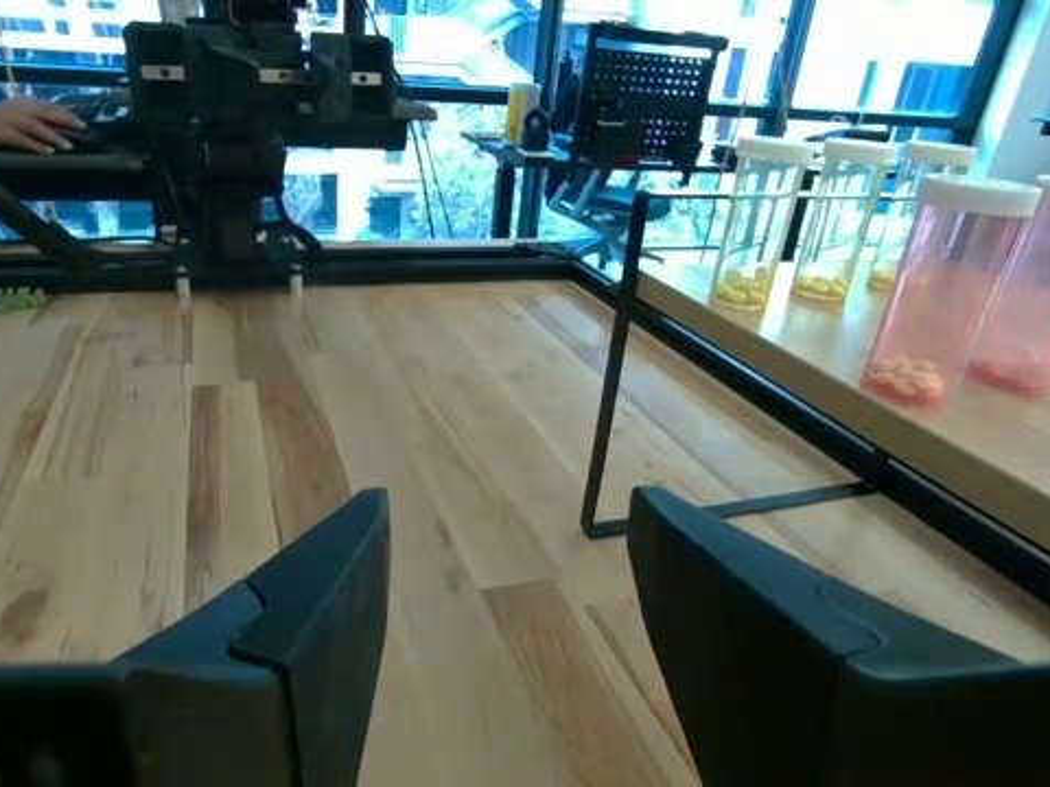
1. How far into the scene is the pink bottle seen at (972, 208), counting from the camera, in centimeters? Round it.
about 18 centimeters
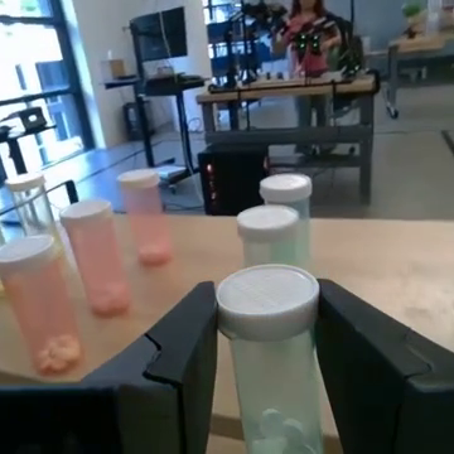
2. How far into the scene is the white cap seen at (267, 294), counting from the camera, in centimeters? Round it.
about 10 centimeters
